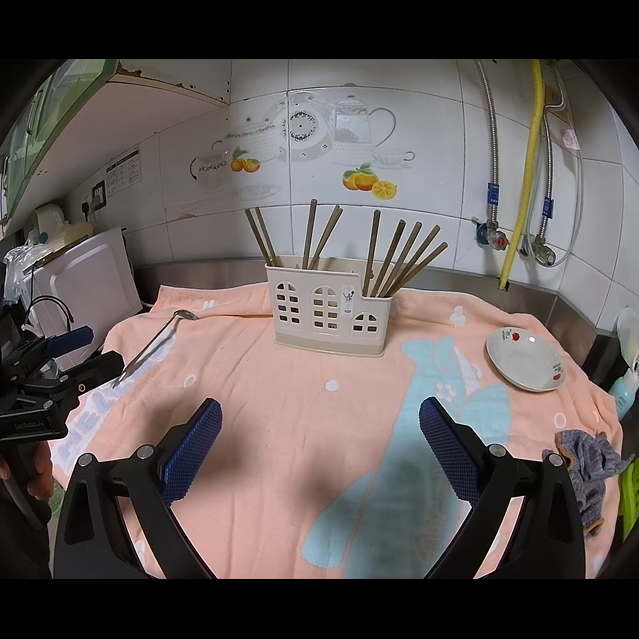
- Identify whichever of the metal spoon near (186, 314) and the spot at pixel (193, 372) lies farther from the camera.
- the metal spoon near (186, 314)
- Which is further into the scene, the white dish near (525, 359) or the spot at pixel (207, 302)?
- the spot at pixel (207, 302)
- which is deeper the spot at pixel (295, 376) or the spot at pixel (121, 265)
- the spot at pixel (121, 265)
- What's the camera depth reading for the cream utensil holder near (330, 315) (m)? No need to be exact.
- 0.37 meters
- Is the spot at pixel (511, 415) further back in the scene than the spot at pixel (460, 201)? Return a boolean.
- false
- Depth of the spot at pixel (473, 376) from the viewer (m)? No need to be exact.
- 0.35 meters
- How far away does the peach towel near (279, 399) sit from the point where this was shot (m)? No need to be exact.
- 0.33 meters
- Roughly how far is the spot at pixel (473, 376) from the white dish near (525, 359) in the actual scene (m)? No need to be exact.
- 0.14 meters
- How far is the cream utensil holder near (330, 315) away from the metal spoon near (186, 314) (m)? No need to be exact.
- 0.31 meters
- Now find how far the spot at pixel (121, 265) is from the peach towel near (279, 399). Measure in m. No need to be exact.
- 0.52 meters
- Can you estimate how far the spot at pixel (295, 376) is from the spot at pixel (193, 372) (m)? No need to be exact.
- 0.17 meters
